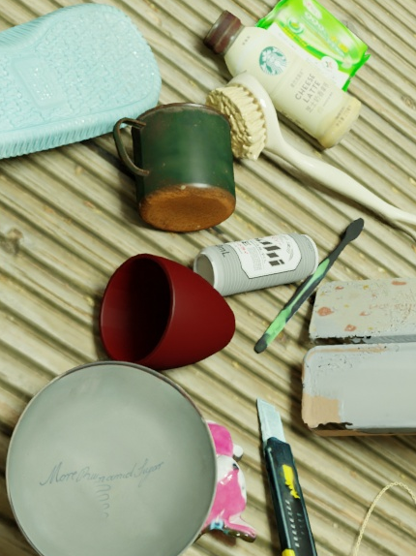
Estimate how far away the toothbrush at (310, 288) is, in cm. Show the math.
Edges: (362, 218), (255, 352)
Actual size across the line of sight ≈ 15.7 cm
Size in pixels = √((362 - 255)² + (352 - 218)²) = 171 px
Focal length ≈ 890 px
Distance = focal length × actual size / size in pixels = 890 × 15.7 / 171 = 81.7 cm
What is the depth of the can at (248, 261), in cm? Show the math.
Edges: (193, 270), (316, 246)
Actual size across the line of sight ≈ 10.9 cm
Size in pixels = √((316 - 193)² + (270 - 246)²) = 125 px
Distance = focal length × actual size / size in pixels = 890 × 10.9 / 125 = 77.6 cm
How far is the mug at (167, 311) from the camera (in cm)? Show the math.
Edges: (98, 316), (234, 316)
Actual size across the line of sight ≈ 10.7 cm
Size in pixels = 234 - 98 = 136 px
Distance = focal length × actual size / size in pixels = 890 × 10.7 / 136 = 70.0 cm
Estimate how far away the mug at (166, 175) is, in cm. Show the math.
Edges: (175, 103), (176, 232)
Actual size across the line of sight ≈ 10.7 cm
Size in pixels = √((176 - 175)² + (232 - 103)²) = 129 px
Distance = focal length × actual size / size in pixels = 890 × 10.7 / 129 = 73.8 cm
